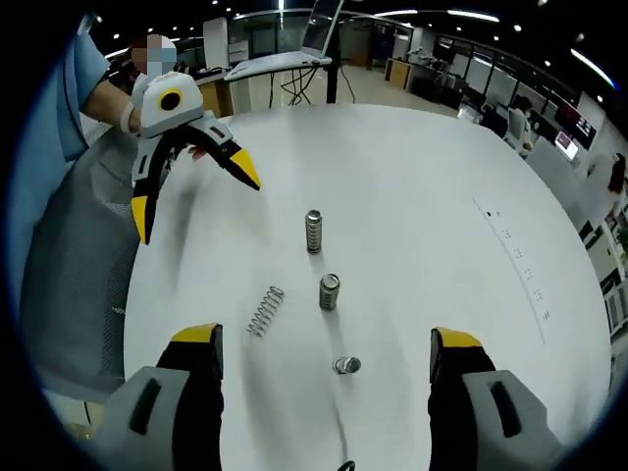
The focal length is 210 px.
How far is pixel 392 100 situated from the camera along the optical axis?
110.46 inches

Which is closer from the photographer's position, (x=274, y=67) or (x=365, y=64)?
(x=274, y=67)

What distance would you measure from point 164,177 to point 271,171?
0.783 ft

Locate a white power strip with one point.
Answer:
(515, 255)

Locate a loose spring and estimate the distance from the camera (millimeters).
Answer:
(263, 310), 190 millimeters

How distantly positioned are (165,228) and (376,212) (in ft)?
1.004

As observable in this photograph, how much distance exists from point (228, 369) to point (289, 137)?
1.317ft

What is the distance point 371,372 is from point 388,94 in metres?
4.190

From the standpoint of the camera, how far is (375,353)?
6.61 inches

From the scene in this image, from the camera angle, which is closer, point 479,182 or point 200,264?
point 200,264

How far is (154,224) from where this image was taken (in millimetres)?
248

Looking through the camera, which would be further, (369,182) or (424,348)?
(369,182)

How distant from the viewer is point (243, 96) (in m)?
1.836

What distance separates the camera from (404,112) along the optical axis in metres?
0.535

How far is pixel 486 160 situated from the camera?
413 millimetres

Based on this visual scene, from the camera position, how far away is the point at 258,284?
20.6 centimetres

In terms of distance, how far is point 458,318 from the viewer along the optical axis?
7.26 inches

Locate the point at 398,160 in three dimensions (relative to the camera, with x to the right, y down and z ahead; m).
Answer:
(0.143, -0.148, 0.350)

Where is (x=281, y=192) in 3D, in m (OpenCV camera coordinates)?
(-0.058, -0.066, 0.285)
